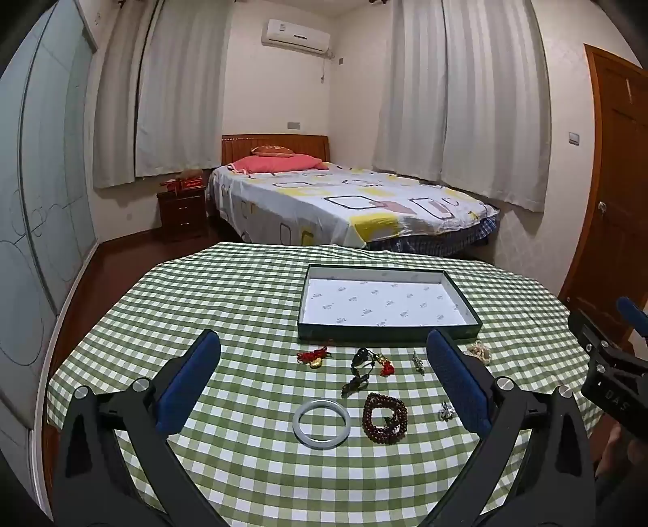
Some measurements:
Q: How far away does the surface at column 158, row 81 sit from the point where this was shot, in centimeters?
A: 146.4 cm.
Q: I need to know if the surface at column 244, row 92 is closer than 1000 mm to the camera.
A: No.
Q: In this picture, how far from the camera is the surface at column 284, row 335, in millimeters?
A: 402 mm.
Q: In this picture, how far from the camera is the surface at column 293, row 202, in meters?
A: 1.032 m.
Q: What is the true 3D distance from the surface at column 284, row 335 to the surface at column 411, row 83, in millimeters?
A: 2300 mm.
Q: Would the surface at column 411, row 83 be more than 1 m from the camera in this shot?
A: Yes.
